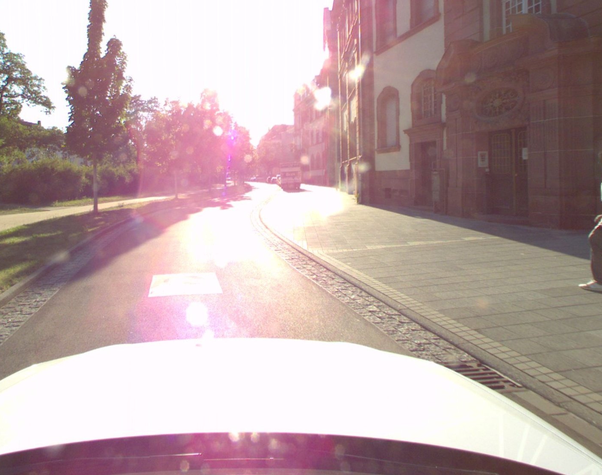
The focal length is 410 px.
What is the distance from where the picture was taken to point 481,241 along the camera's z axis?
9.28 meters

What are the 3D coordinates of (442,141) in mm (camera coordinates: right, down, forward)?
(4716, -3303, 15052)

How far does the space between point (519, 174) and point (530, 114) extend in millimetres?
1769

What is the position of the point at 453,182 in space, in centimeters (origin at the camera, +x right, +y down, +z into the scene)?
(454, -175, 1373)

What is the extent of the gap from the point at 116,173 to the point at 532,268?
28.8 metres

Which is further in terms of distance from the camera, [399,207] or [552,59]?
[399,207]

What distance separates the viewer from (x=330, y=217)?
14278 mm

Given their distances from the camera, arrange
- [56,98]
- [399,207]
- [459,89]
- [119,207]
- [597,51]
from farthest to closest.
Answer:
[56,98] → [119,207] → [399,207] → [459,89] → [597,51]

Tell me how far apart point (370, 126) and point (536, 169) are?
9.41 metres

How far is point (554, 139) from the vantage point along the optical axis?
10487mm

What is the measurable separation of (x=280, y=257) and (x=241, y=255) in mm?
744

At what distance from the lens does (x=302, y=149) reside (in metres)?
78.2

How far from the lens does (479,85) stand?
12.2m

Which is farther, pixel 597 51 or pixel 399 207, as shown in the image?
pixel 399 207

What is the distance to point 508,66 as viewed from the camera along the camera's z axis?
36.5 feet

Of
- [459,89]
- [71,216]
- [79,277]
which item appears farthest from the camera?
[71,216]

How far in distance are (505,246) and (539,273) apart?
1.92 meters

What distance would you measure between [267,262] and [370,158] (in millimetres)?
13177

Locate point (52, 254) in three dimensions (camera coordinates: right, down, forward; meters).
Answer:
(-4.89, 0.38, 7.56)

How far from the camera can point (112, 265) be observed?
7062 millimetres

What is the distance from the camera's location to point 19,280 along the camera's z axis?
572cm

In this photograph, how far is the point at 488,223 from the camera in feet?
39.0

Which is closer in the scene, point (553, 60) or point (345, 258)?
point (345, 258)
